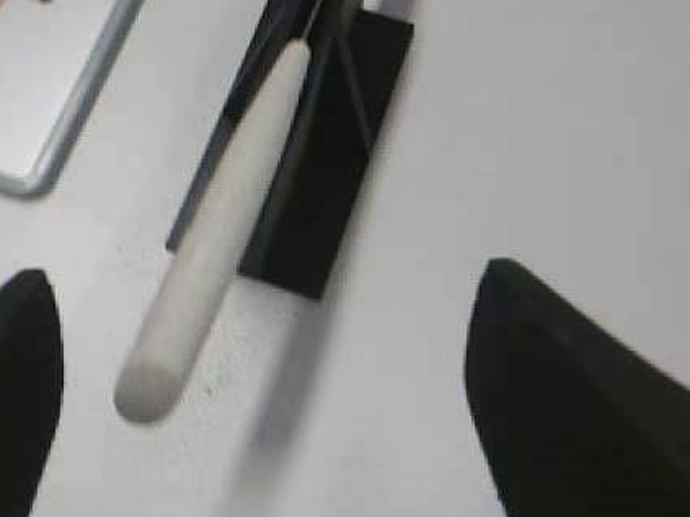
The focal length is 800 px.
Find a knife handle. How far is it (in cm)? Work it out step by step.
Location: (212, 247)
Endpoints: (133, 419), (306, 45)
Span in pixels = √((306 - 133)² + (419 - 45)²) = 412 px
Physical span ≈ 13.0 cm
Distance from the camera = focal length × physical span / span in pixels = 800 × 13.0 / 412 = 25.2 cm
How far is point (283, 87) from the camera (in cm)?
26.1
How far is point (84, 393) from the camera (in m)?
0.364
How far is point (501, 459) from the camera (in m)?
0.108
